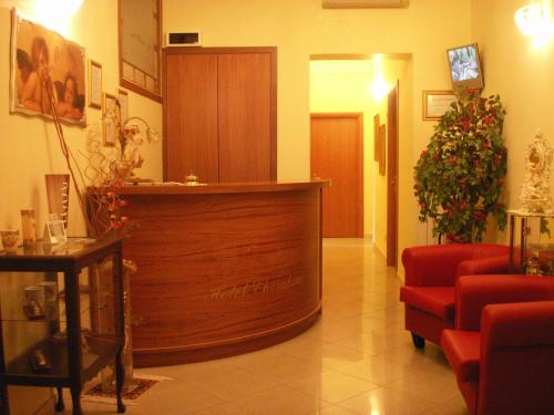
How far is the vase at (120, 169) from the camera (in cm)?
355.9
